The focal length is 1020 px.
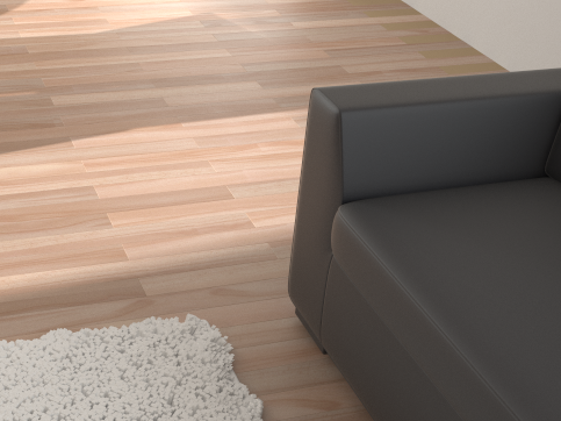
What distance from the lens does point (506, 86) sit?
254 centimetres

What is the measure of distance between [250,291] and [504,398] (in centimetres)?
108

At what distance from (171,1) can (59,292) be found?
239cm

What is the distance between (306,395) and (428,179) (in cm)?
58

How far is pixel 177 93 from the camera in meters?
3.87

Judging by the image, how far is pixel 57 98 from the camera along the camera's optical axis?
147 inches

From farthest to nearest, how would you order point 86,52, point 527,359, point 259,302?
point 86,52, point 259,302, point 527,359

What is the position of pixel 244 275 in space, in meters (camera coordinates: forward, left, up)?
(2.88, 0.10, -0.17)

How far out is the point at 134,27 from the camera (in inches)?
175

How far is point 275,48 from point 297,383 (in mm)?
2155

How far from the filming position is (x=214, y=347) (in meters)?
2.56

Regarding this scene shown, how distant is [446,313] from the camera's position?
79.6 inches

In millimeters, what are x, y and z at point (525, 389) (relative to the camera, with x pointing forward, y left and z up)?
(1853, -408, -293)

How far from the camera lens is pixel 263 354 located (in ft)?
8.54

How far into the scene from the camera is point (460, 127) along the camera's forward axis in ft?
8.06

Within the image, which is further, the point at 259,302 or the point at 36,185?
the point at 36,185

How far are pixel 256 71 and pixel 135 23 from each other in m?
0.69

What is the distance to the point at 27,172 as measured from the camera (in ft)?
10.6

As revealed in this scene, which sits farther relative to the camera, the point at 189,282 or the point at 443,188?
the point at 189,282

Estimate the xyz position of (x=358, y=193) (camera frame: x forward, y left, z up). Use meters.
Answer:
(2.38, -0.18, 0.04)

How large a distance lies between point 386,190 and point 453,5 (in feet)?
8.28

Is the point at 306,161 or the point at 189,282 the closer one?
the point at 306,161

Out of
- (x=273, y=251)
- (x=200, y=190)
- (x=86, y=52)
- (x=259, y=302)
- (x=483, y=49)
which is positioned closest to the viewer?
(x=259, y=302)
